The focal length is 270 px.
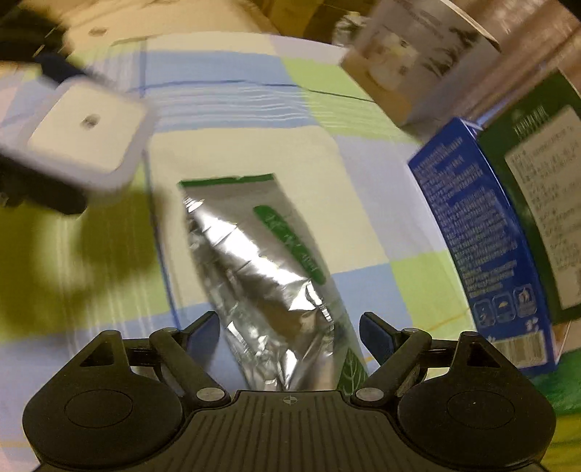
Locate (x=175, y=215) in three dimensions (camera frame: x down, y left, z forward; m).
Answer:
(-0.023, 0.073, 0.164)

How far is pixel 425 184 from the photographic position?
265 millimetres

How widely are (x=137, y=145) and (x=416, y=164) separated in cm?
27.3

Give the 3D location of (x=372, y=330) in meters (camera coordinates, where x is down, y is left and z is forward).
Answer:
(0.034, -0.036, 0.112)

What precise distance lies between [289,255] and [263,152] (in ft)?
0.36

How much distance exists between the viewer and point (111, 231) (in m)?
0.14

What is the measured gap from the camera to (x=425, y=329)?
0.659 ft

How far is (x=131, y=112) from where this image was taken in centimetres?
9.6

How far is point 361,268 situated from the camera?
0.20 m

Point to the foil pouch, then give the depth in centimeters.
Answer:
[261,269], 13.2 centimeters

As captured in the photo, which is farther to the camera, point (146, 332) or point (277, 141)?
point (277, 141)

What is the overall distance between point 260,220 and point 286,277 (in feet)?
0.11

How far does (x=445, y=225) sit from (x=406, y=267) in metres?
0.08

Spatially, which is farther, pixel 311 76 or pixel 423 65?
pixel 311 76

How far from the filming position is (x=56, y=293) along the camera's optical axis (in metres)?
0.12

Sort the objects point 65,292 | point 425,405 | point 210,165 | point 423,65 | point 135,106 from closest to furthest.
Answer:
point 425,405 < point 135,106 < point 65,292 < point 210,165 < point 423,65

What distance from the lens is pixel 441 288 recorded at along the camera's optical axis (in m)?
0.23

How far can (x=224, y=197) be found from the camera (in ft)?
0.48
